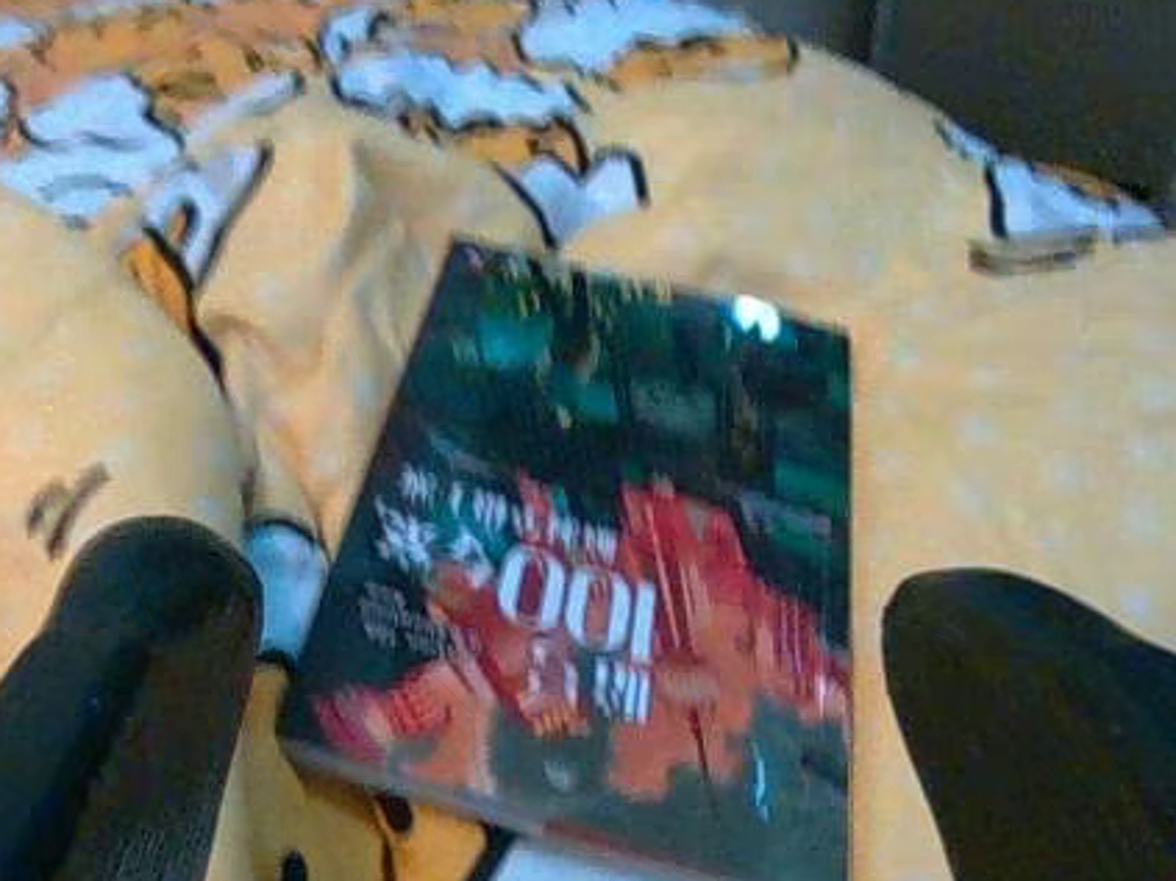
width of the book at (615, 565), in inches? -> About 5.4 in, judging by the image.
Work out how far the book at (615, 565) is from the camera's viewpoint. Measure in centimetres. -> Depth: 31.1 cm.
